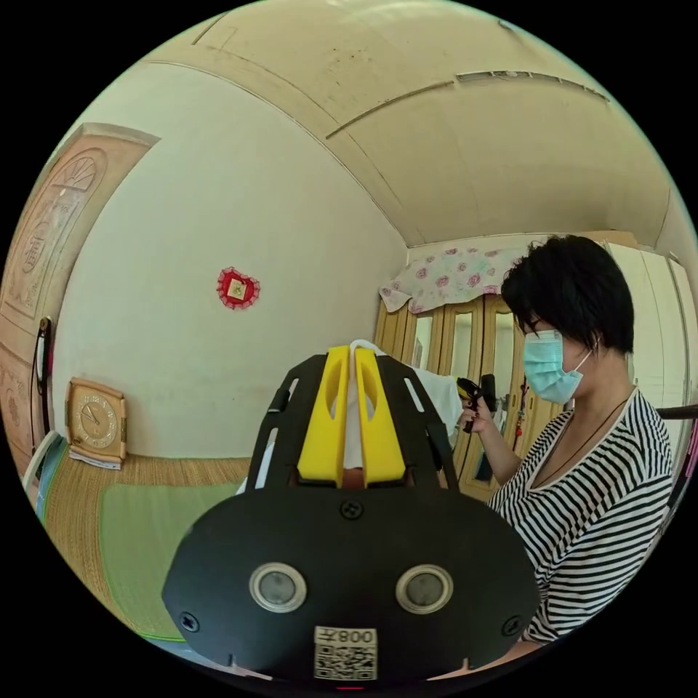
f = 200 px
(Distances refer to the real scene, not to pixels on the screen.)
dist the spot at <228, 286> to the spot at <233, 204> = 0.6 meters
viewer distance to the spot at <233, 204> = 1.1 meters
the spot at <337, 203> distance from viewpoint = 1.8 meters
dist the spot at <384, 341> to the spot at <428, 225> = 2.0 meters
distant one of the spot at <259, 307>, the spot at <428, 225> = The spot at <428, 225>
